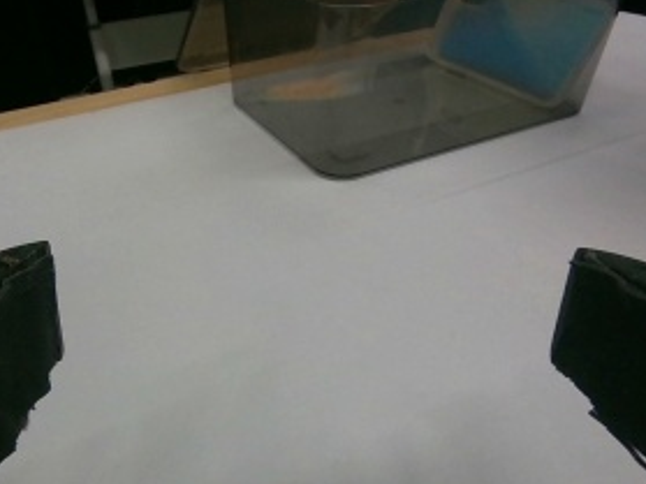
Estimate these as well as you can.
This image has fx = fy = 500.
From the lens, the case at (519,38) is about 12.4 in away.
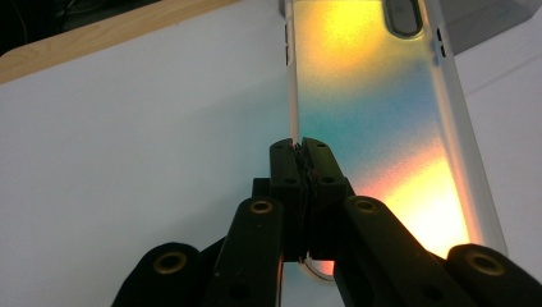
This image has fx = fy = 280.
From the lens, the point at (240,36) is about 11.3 in away.
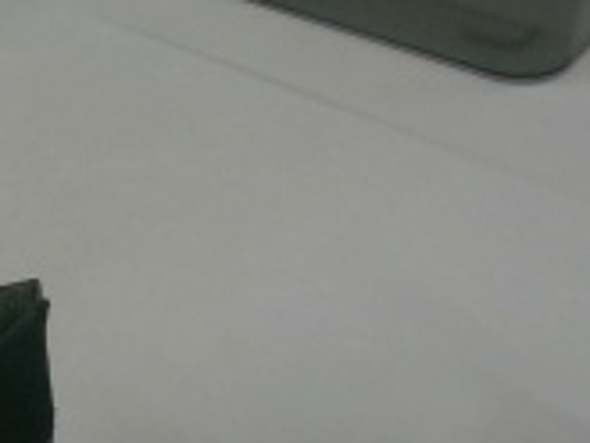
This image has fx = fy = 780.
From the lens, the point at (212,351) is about 7.4 in away.
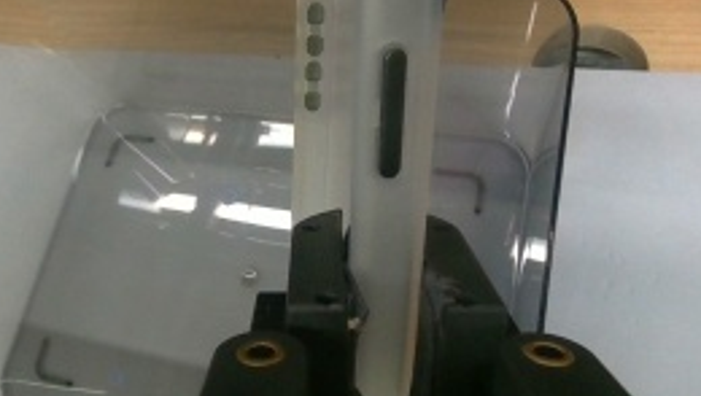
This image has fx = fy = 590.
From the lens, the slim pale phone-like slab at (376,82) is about 2.9 in away.
